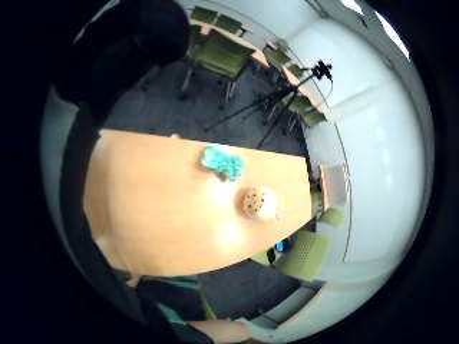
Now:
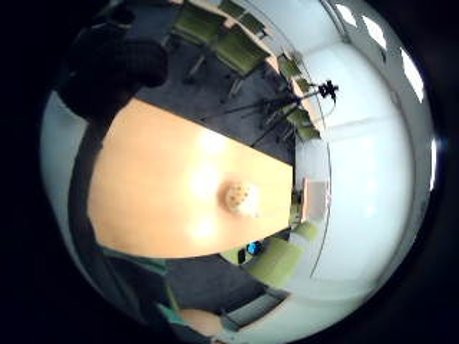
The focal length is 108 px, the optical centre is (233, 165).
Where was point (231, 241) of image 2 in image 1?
[257, 247]
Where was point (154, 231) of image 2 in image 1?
[180, 251]
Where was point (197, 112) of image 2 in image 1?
[198, 124]
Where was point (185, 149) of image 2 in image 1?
[194, 169]
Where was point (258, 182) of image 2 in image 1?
[273, 183]
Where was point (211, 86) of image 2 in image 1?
[206, 96]
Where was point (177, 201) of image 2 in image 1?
[196, 219]
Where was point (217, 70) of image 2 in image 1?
[207, 79]
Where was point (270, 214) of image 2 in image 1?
[291, 211]
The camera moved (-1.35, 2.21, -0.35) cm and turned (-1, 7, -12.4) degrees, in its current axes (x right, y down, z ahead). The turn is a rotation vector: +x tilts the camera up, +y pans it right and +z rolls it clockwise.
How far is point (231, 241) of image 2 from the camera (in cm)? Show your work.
Match in image 1: (257, 247)
Lens distortion: too large to triangulate
Depth: about 36.4 cm
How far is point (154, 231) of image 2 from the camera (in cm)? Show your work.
Match in image 1: (180, 251)
Lens distortion: too large to triangulate
Depth: about 22.8 cm
